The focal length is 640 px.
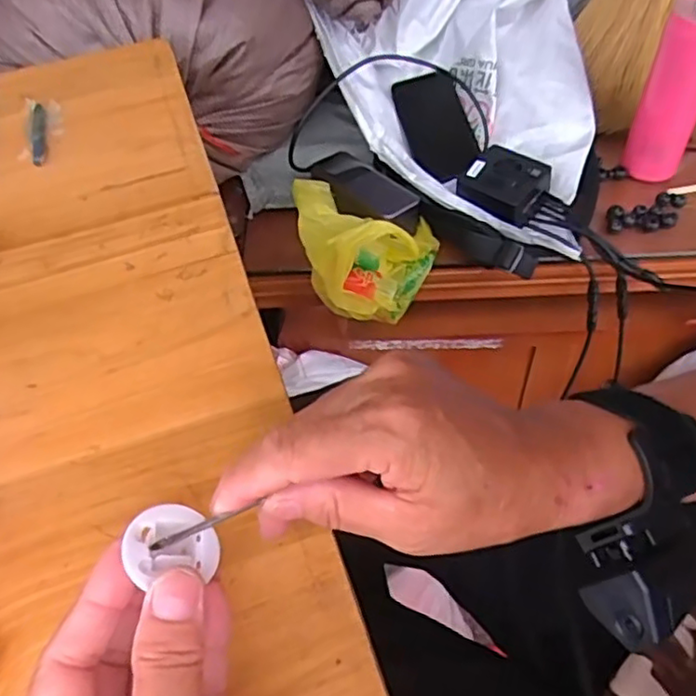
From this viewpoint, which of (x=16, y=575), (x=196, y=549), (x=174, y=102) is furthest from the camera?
(x=174, y=102)

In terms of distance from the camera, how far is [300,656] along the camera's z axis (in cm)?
26.4

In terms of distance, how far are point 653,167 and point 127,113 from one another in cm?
60.4

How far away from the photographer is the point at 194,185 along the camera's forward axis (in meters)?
0.450

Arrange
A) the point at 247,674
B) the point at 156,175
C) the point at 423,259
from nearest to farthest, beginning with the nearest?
the point at 247,674 → the point at 156,175 → the point at 423,259

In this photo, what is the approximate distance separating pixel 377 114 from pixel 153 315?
1.548ft

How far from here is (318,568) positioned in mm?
283

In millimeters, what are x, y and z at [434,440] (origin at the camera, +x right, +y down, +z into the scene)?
(30, 32, 221)

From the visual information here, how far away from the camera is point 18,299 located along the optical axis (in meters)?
0.392

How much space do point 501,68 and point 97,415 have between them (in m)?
0.645

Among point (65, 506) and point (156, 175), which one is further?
point (156, 175)

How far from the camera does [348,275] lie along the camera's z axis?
2.017 feet

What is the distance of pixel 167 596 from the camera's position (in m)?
0.205

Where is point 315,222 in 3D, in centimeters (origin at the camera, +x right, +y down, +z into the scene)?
(-3.1, -11.9, 61.0)

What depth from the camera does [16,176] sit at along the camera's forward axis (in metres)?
0.464

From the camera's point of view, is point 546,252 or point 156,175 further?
point 546,252

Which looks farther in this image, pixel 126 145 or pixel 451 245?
pixel 451 245

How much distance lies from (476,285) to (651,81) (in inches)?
11.40

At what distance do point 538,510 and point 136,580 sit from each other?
0.145m

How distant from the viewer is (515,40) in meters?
0.778

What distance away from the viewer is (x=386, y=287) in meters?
0.647

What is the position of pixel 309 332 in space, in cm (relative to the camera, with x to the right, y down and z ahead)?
(-4.9, -1.9, 80.4)

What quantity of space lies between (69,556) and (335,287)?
0.366 meters
